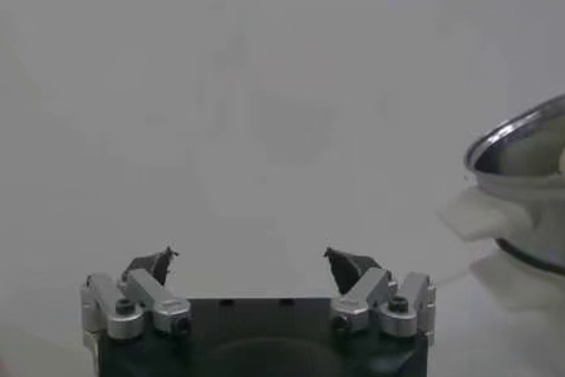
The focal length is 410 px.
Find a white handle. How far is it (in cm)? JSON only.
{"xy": [478, 216], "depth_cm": 32.0}
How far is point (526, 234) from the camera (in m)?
0.303
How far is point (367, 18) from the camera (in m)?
0.568
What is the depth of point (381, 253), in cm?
61.2
